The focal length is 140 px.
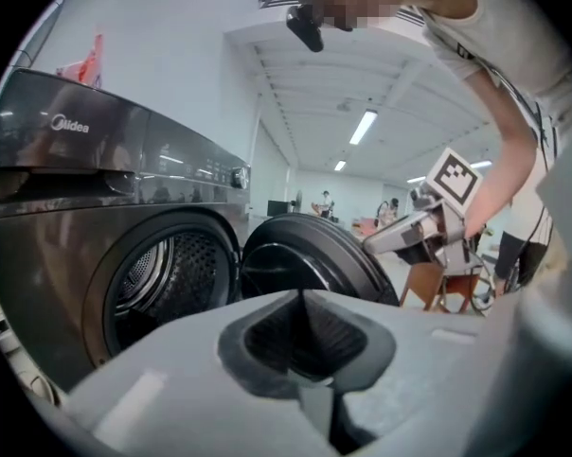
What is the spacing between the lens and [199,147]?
227 mm

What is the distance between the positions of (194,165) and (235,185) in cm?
14.9

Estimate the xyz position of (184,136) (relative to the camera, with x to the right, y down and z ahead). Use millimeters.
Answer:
(-176, -154, 190)

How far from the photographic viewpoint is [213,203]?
0.997 ft

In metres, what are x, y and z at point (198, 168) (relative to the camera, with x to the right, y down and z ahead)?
(-0.169, -0.113, 0.240)

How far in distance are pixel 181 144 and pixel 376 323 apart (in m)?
0.321

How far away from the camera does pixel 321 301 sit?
93 millimetres

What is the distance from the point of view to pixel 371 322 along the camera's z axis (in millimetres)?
61

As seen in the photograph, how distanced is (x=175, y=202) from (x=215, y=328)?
0.756 feet

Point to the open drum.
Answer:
[158,275]

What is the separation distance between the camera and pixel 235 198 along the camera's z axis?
1.269 ft

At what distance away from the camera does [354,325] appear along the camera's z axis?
65 millimetres

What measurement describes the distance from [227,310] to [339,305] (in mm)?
70

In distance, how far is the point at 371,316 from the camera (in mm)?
65

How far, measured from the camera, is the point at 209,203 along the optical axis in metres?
0.292
